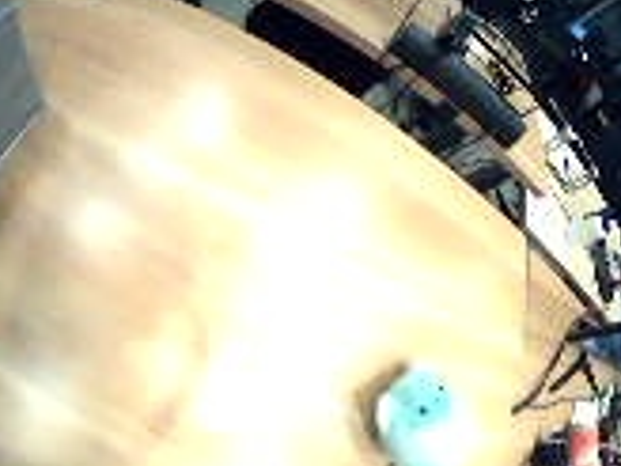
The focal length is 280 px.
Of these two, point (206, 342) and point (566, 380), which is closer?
point (206, 342)

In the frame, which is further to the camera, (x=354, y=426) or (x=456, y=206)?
(x=456, y=206)

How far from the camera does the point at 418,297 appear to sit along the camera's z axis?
0.365 meters

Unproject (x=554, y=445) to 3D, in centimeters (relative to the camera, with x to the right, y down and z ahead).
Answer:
(52.9, 48.0, 37.9)

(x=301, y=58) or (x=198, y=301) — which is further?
(x=301, y=58)

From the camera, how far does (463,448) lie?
0.211 meters

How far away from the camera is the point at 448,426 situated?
22.0 centimetres

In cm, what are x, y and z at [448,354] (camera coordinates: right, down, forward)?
(19.5, 17.5, 35.5)

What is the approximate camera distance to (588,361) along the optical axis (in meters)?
0.559

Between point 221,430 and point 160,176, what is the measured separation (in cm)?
27.2

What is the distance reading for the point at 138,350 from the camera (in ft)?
0.797

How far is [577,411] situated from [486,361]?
1.886 feet

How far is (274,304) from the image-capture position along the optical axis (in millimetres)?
301

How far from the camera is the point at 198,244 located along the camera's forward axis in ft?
0.962

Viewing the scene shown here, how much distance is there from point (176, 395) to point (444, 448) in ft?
0.872

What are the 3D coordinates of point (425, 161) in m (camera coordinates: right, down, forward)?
(0.193, -0.124, 0.448)

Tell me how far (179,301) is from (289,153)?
0.217m

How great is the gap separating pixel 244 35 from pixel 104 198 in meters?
0.319

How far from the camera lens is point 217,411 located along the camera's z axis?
249 millimetres

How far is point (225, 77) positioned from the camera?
36.3 cm

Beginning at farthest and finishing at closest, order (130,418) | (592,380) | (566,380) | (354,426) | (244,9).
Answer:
(244,9)
(592,380)
(566,380)
(354,426)
(130,418)

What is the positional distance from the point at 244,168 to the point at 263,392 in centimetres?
24.8

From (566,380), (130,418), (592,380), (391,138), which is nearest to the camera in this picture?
(130,418)
